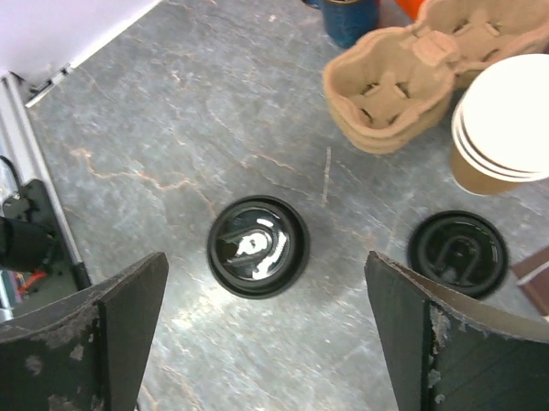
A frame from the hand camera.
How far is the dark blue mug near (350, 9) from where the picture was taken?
36.2 cm.
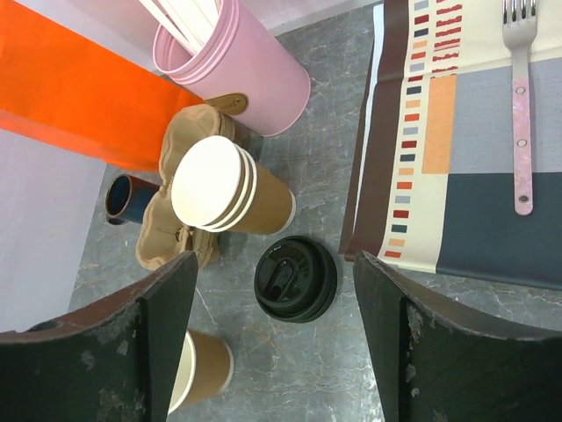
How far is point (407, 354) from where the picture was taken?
9.0 cm.
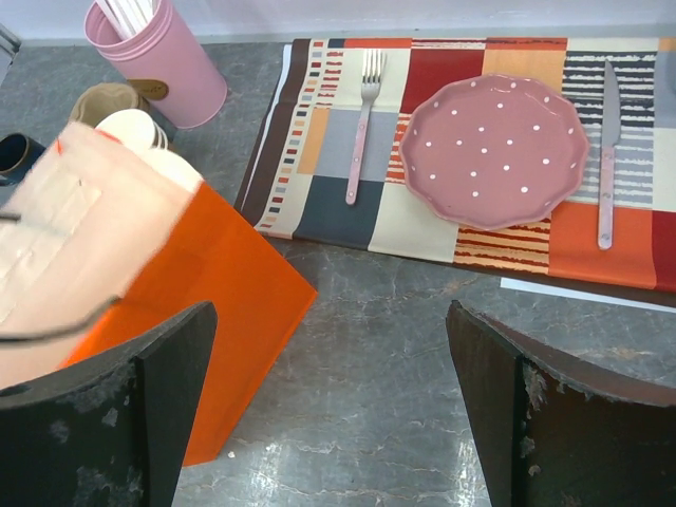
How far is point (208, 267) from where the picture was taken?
28.8 cm.
